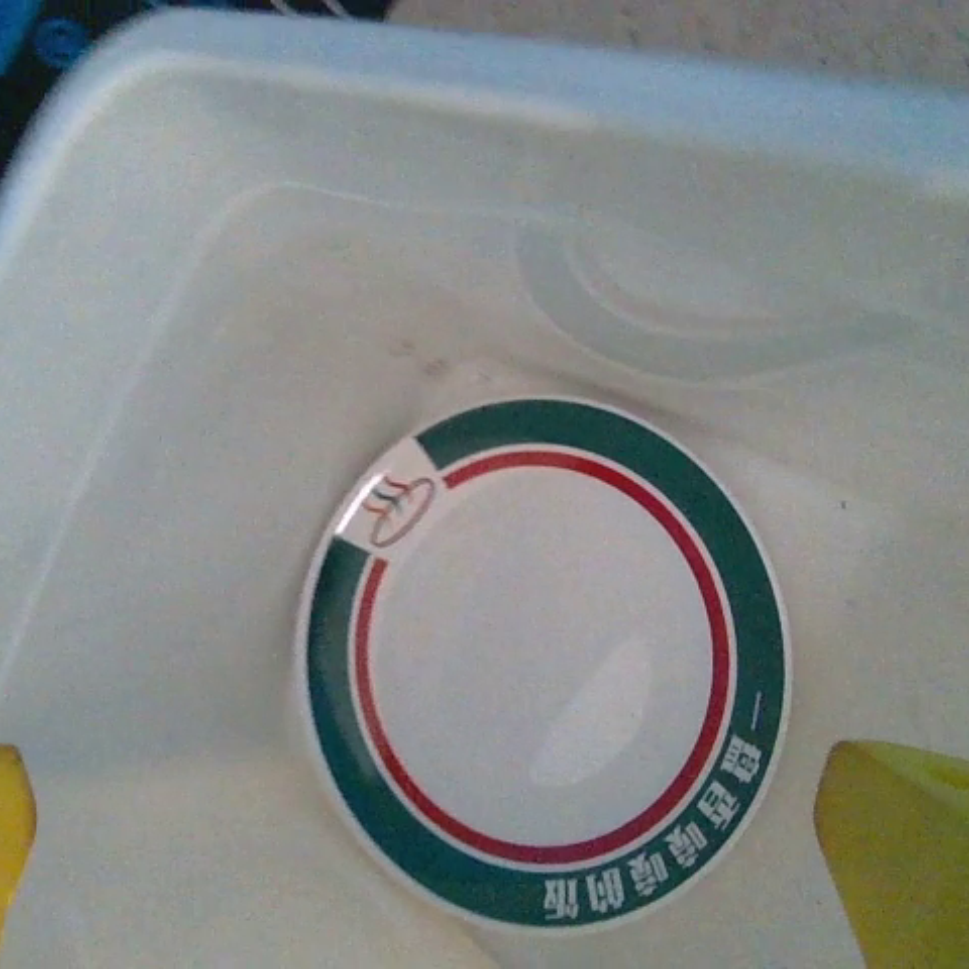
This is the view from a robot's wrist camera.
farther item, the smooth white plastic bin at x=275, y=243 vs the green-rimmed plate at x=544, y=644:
the green-rimmed plate
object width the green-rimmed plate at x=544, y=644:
17.6 cm
